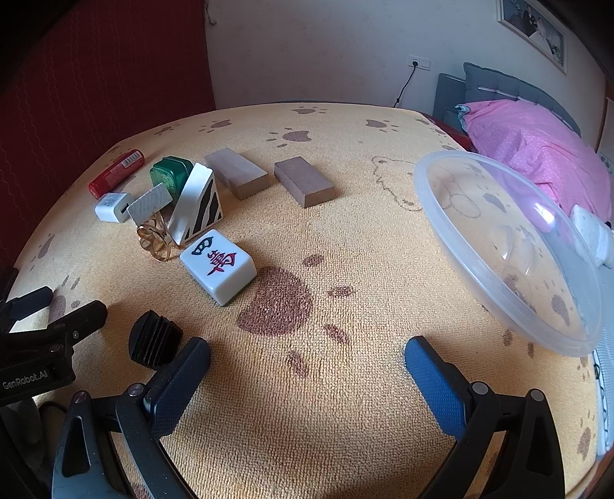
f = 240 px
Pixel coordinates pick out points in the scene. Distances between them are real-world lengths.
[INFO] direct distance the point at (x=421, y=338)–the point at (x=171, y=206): 0.22 metres
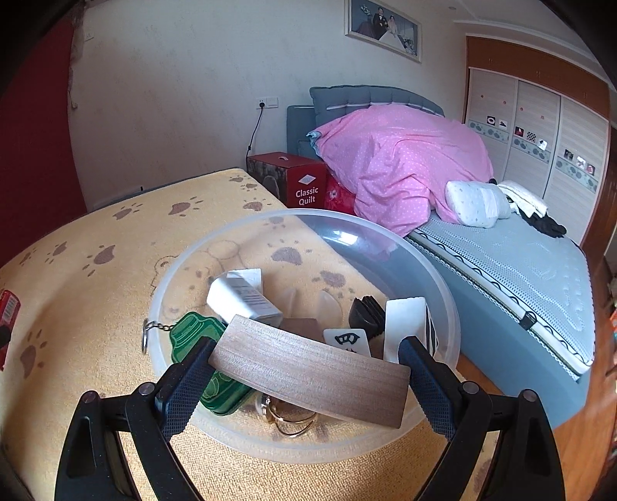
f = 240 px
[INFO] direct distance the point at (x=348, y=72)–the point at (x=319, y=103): 0.57 metres
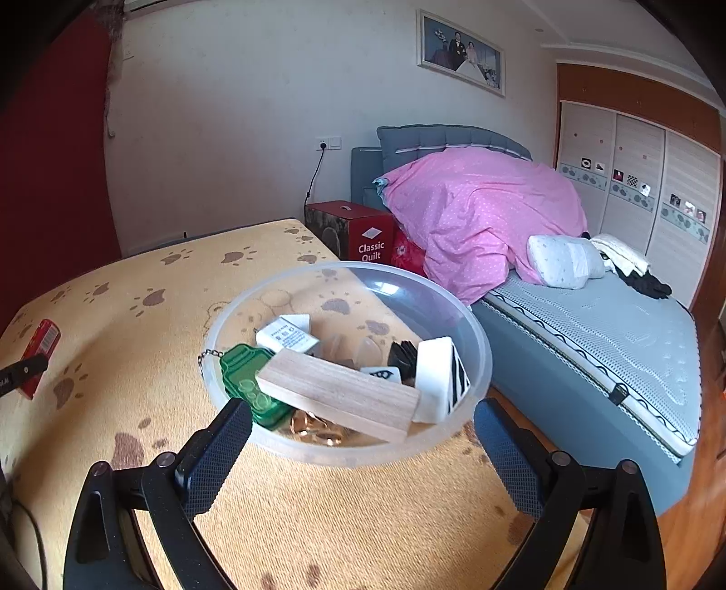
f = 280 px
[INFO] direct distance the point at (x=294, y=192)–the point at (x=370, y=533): 1.79 metres
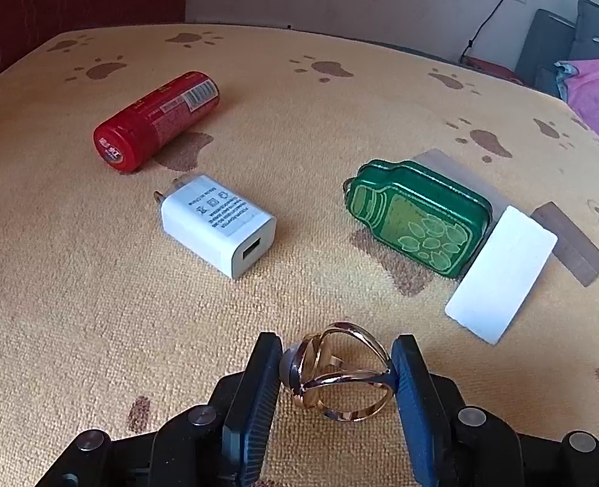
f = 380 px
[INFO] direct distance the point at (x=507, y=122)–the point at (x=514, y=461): 0.37 metres
